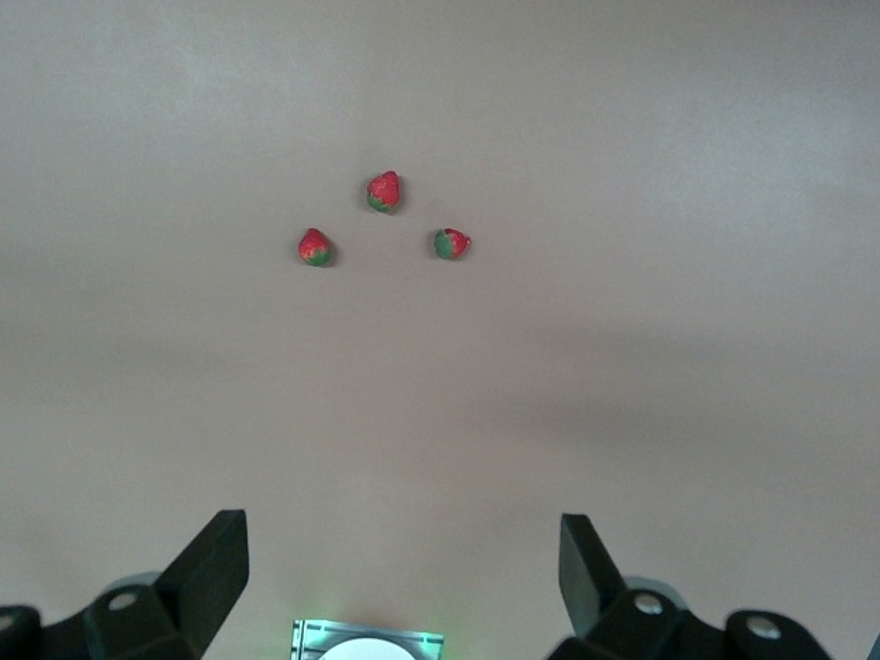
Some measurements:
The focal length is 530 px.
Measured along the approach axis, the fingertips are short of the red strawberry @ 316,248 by 380 millimeters.
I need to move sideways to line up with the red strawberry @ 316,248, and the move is 111 millimeters to the left.
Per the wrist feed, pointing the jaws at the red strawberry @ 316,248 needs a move up.
